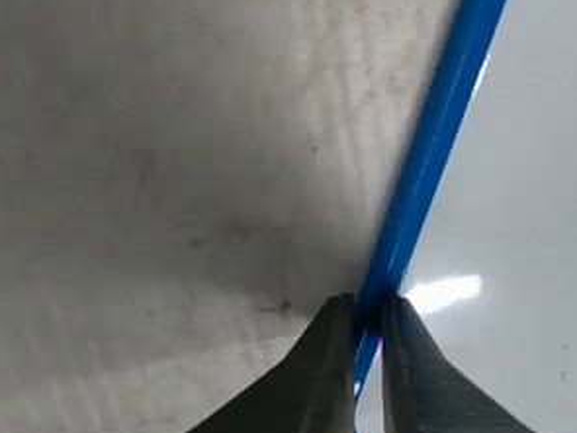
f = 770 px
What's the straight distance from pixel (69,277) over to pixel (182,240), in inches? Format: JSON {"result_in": 0.8}
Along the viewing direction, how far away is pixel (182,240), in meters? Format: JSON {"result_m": 0.134}
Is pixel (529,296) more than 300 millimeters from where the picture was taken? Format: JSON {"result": false}
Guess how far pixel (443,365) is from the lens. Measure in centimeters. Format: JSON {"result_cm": 11.0}
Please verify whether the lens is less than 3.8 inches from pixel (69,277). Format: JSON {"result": false}
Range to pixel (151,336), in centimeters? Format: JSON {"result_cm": 14.3}
